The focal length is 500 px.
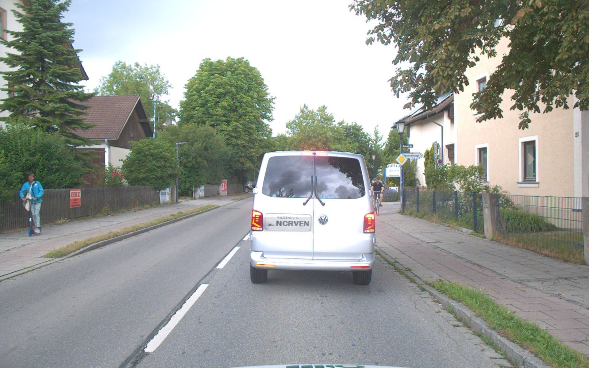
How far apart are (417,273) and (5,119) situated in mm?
15973

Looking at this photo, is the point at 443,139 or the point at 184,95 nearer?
the point at 443,139

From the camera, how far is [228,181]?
52189 millimetres

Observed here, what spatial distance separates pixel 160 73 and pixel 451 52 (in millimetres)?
47816

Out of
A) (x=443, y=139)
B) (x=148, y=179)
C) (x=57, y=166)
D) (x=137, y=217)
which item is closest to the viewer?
(x=57, y=166)

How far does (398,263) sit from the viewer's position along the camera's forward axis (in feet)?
31.6

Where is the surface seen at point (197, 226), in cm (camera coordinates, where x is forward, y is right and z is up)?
(1722, -353, -150)

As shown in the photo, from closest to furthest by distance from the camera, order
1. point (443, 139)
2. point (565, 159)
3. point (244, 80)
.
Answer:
point (565, 159)
point (443, 139)
point (244, 80)

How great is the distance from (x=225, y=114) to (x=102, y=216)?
3355cm

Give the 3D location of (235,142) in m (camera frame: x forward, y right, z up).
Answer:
(50.65, -6.57, 3.77)

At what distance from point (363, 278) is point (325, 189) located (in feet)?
4.31

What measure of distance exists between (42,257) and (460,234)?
10622 mm

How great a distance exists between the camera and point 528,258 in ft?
31.0

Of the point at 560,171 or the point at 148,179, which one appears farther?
the point at 148,179

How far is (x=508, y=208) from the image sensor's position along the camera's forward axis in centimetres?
1496

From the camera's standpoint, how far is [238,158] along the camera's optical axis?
5166cm

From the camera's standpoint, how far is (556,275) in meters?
7.72

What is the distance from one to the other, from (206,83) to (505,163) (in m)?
39.3

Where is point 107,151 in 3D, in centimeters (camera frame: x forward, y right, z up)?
(4143, -1601, 236)

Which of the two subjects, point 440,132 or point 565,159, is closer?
point 565,159

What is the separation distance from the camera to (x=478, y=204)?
45.8ft

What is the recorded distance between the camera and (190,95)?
5301cm

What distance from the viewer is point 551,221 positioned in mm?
15946
